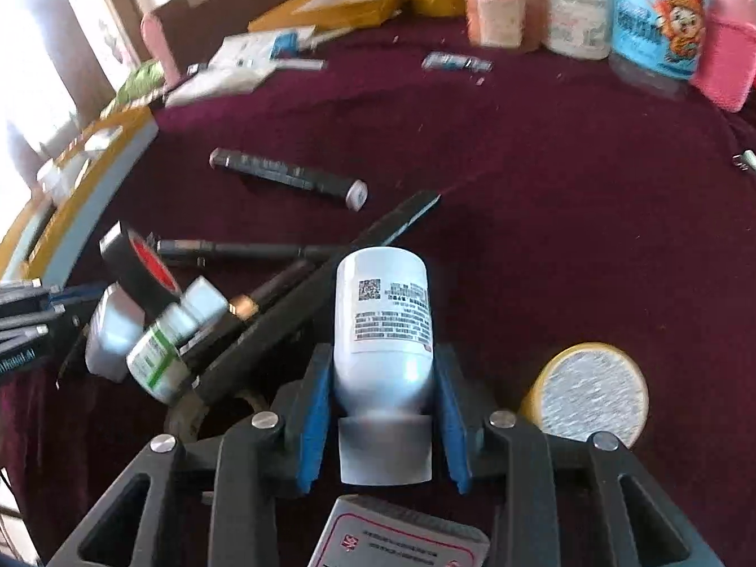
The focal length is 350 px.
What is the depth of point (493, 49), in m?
0.302
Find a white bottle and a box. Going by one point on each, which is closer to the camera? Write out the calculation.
White bottle: pixel (383, 324), depth ≈ 10.7 cm
Box: pixel (383, 558), depth ≈ 6.8 cm
Comparison: 6.8 < 10.7
Closer to the camera: box
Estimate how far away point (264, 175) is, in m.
0.221
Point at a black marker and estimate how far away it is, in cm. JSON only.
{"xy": [352, 192], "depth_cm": 19.0}
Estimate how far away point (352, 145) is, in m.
0.234
